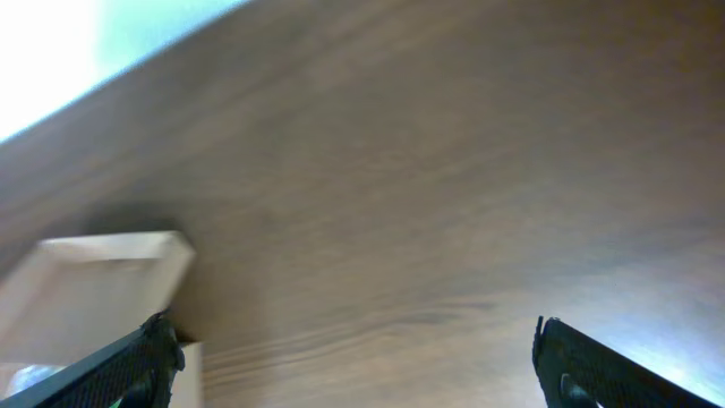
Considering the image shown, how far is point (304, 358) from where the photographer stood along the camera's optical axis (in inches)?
15.57

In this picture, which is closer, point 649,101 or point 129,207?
point 649,101

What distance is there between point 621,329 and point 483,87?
0.838 ft

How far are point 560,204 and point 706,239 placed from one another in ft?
0.381

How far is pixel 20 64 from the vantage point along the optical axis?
42.8 cm

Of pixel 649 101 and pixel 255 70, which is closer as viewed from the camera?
pixel 649 101

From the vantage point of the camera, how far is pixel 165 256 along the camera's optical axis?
44.9 centimetres

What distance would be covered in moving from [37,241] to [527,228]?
632mm

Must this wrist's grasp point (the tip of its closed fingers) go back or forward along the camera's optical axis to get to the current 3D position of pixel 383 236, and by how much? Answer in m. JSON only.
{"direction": "forward", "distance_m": 0.288}

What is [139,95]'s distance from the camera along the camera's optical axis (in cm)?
48.3

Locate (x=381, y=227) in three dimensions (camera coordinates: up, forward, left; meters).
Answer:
(-0.026, 0.384, -0.023)

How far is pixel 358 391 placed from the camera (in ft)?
1.239

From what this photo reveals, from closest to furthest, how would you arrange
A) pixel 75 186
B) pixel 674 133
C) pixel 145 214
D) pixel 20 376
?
pixel 674 133 < pixel 20 376 < pixel 145 214 < pixel 75 186

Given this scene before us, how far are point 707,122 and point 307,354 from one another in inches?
17.09

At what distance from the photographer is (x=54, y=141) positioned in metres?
0.517

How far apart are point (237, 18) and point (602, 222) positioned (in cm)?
46.1

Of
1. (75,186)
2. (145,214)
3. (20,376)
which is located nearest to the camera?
(20,376)

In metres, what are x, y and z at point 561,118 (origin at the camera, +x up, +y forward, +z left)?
(0.080, 0.347, -0.192)

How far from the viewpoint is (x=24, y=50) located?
41.3cm

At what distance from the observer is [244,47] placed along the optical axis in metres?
0.445

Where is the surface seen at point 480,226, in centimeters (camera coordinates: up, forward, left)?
(-2.3, 35.9, -11.9)

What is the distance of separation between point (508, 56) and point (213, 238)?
38.0cm

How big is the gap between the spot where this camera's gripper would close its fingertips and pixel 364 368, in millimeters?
315

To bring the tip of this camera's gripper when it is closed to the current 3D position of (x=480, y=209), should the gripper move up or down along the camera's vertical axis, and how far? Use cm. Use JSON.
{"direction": "up", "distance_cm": 2.8}

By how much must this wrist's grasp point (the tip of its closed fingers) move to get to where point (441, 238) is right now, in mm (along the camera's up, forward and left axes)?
(-1, 273, -82)

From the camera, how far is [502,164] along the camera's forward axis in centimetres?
35.8

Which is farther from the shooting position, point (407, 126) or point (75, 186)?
point (75, 186)
